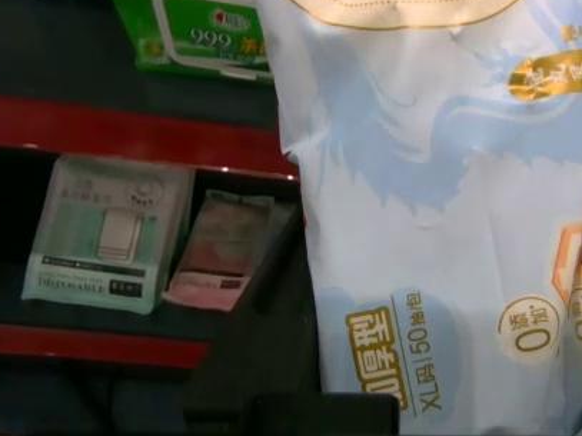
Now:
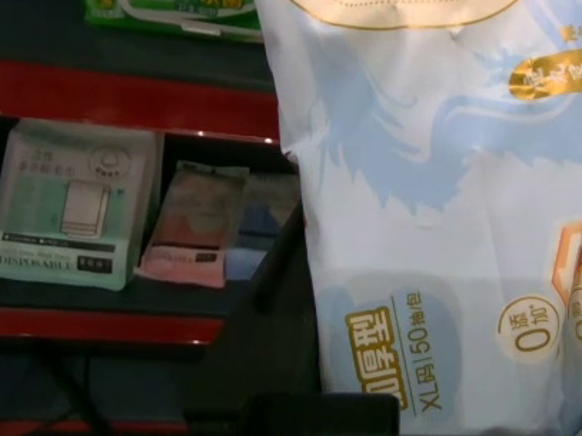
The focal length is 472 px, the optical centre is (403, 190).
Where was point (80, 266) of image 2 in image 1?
[112, 290]
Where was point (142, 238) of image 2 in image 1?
[170, 264]
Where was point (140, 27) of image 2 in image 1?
[183, 72]
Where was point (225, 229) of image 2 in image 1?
[249, 257]
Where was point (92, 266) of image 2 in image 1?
[123, 290]
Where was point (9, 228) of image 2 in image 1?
[49, 251]
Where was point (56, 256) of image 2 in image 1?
[90, 279]
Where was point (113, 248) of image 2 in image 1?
[143, 272]
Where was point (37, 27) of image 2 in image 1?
[93, 73]
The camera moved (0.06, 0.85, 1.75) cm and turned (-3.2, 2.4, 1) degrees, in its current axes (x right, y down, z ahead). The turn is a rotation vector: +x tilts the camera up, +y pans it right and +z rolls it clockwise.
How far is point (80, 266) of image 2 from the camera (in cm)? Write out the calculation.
In image 1: (112, 290)
Lens distortion: small
Corrected for the turn = (112, 290) rotated by (3.2, -2.4, -1) degrees = (89, 270)
Disparity in x = 89 - 80 = 9 px, too small to triangulate
Depth by eye ≈ 64.3 cm
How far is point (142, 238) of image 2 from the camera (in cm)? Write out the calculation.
In image 1: (170, 264)
Lens distortion: small
Corrected for the turn = (170, 264) rotated by (3.2, -2.4, -1) degrees = (148, 243)
Disparity in x = 148 - 142 = 6 px, too small to triangulate
Depth by eye ≈ 69.9 cm
